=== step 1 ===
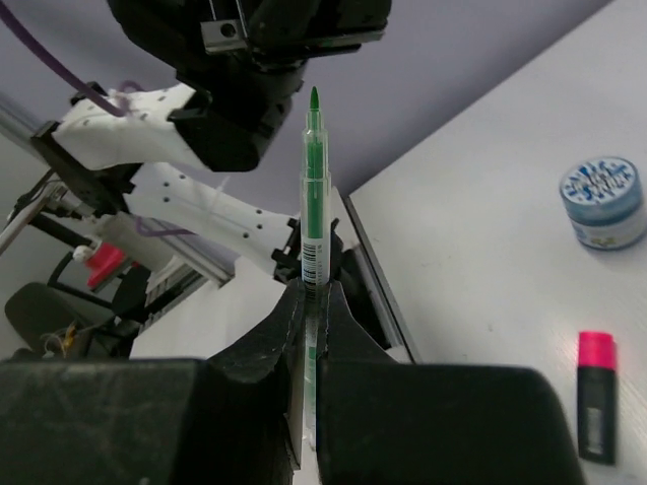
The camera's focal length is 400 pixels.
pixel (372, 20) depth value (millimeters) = 151
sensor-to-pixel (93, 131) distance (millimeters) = 359
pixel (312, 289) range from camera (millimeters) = 132
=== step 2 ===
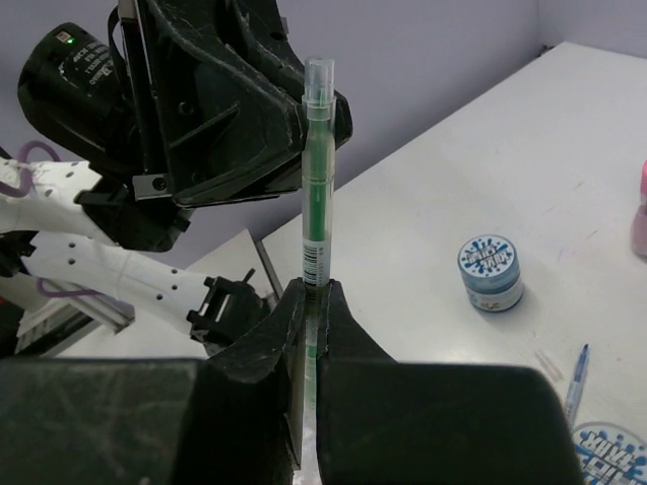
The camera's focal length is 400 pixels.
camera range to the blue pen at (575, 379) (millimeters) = 386
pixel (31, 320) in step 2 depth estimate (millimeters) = 940
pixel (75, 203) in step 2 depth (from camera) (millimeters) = 310
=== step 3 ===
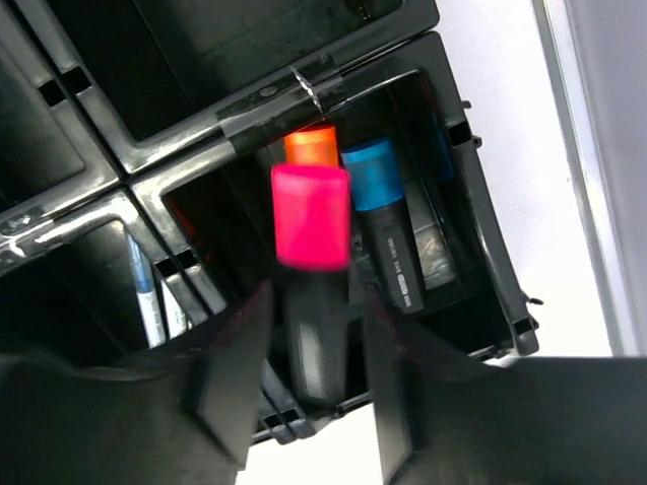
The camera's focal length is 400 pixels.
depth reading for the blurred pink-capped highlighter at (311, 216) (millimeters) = 158
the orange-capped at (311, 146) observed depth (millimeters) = 187
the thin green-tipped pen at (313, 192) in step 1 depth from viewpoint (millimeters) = 118
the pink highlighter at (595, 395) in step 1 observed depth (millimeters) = 313
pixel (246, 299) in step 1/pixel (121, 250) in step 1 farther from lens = pixel (121, 250) in step 1
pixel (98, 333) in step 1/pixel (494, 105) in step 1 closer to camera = pixel (494, 105) in step 1
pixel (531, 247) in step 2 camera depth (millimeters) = 501
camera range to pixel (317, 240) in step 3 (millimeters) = 162
